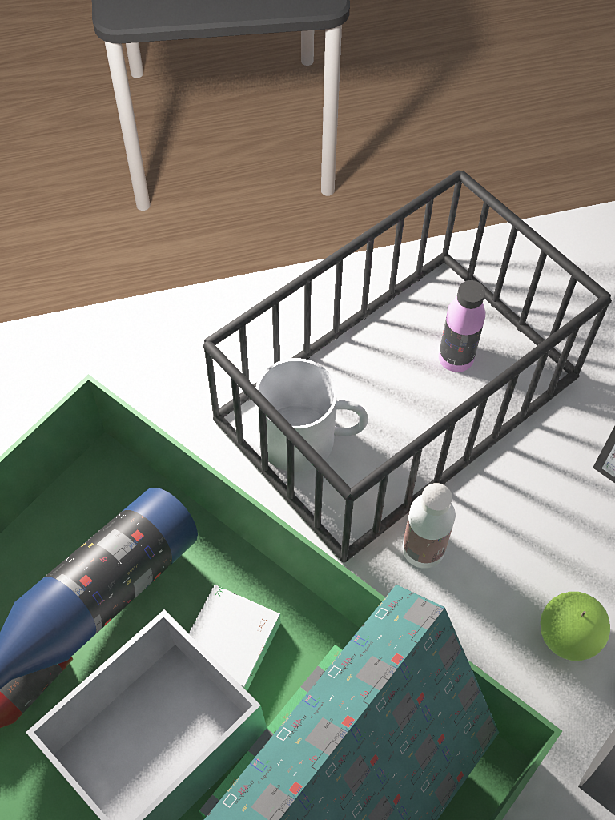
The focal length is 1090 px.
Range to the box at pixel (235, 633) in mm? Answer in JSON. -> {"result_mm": 1117}
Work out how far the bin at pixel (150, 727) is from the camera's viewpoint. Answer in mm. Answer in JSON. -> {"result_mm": 1061}
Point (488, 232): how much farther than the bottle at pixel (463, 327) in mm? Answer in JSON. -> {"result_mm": 188}
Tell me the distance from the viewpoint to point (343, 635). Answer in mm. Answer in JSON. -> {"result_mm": 1145}
